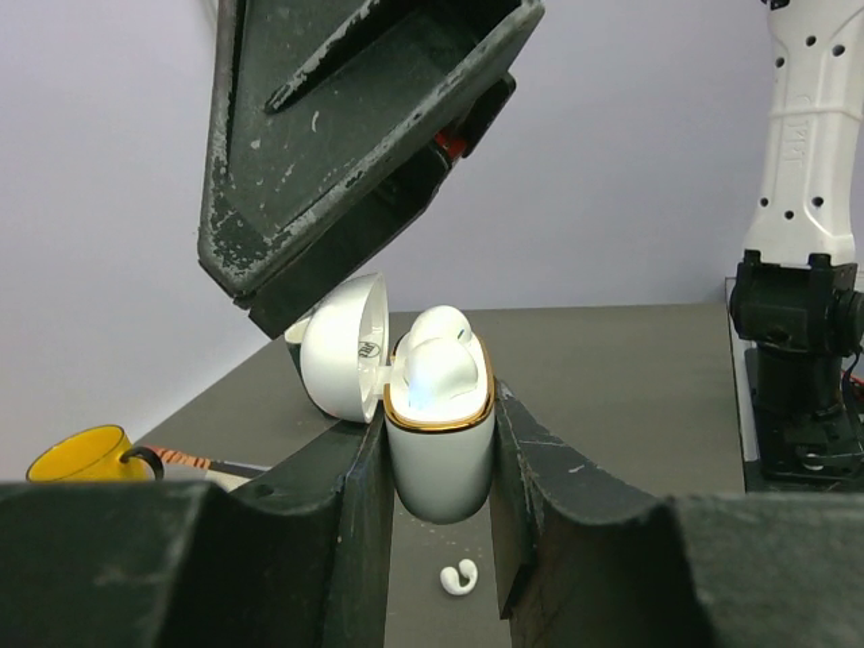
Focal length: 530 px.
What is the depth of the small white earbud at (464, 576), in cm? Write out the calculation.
True span ≈ 2.7 cm
Edges: (442, 587), (477, 571)
Span in the image = √((477 - 442)² + (587 - 571)²) = 38 px
Depth = focal length × true span / span in the image = 530 × 2.7 / 38 = 37.7 cm
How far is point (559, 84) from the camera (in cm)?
70.5
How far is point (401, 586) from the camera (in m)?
0.399
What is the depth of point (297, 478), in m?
0.081
